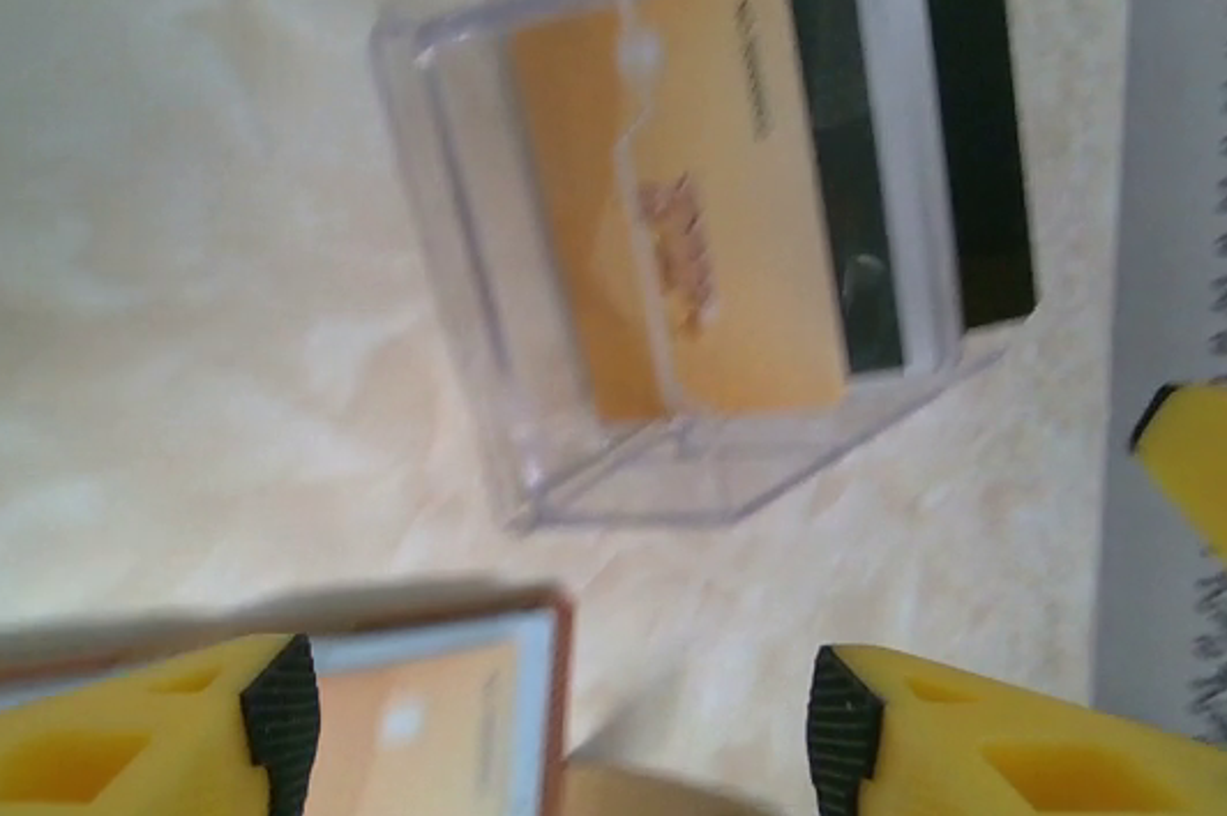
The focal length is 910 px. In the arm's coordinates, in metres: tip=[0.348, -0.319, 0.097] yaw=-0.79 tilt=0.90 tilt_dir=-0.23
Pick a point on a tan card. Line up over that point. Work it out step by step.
Tan card: pixel (723, 206)
Going straight down, the gripper lands at: (203, 550)
Offset right in the picture ≈ 0.084 m
Offset up in the picture ≈ 0.062 m
Picture right, in the arm's axes = (cos(yaw), sin(yaw)) = (cos(-0.79), sin(-0.79)) = (0.704, -0.710)
Picture up, in the arm's axes = (-sin(yaw), cos(yaw)) = (0.710, 0.704)
Move = offset right · picture right + offset up · picture up = 0.084 · (0.704, -0.710) + 0.062 · (0.710, 0.704) = (0.103, -0.016) m
New position = tip + move = (0.348, -0.319) + (0.103, -0.016) = (0.451, -0.335) m
Length of the move = √(0.103² + (-0.016)²) = 0.104 m
Lined up before the move (within 0.02 m)? 0.104 ≥ 0.02, so no
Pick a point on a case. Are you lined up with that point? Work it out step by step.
Case: pixel (932, 282)
Going straight down, the gripper lands at: (203, 550)
Offset right in the picture ≈ 0.121 m
Offset up in the picture ≈ 0.047 m
Picture right, in the arm's axes = (cos(yaw), sin(yaw)) = (cos(-0.79), sin(-0.79)) = (0.704, -0.710)
Picture up, in the arm's axes = (-sin(yaw), cos(yaw)) = (0.710, 0.704)
Move = offset right · picture right + offset up · picture up = 0.121 · (0.704, -0.710) + 0.047 · (0.710, 0.704) = (0.119, -0.053) m
New position = tip + move = (0.348, -0.319) + (0.119, -0.053) = (0.467, -0.372) m
Length of the move = √(0.119² + (-0.053)²) = 0.130 m
Lined up (within 0.02 m)? 0.130 ≥ 0.02, so no
